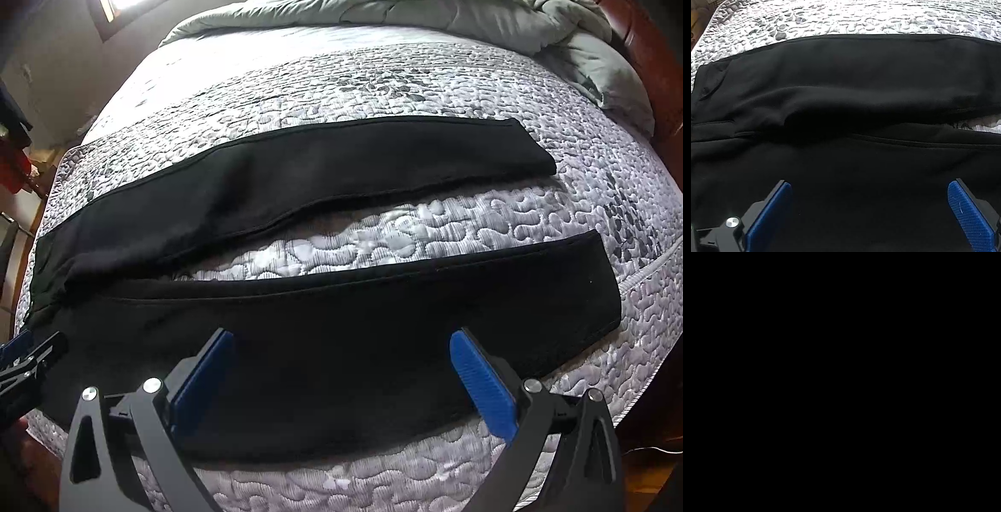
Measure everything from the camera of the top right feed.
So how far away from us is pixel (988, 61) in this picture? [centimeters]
24 cm
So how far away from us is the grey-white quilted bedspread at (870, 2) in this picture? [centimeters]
39 cm
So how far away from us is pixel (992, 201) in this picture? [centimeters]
17 cm
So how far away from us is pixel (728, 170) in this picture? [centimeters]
22 cm
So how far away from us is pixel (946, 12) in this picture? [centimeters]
35 cm
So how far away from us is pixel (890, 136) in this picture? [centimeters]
21 cm
